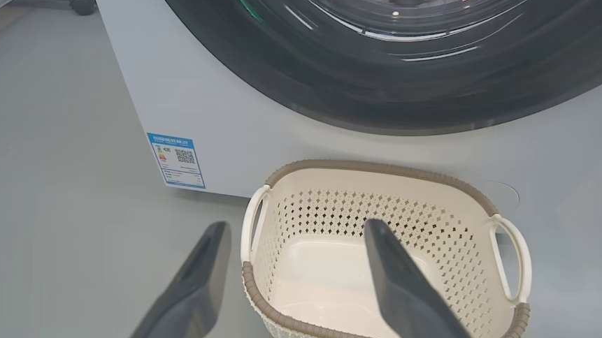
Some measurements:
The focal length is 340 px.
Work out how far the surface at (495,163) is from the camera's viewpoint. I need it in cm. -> 36.9 cm.
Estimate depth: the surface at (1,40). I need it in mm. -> 696 mm.
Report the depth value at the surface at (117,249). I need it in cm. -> 44.0 cm.
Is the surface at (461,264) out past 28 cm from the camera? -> Yes.
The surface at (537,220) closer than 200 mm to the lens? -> No.
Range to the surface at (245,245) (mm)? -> 319 mm.
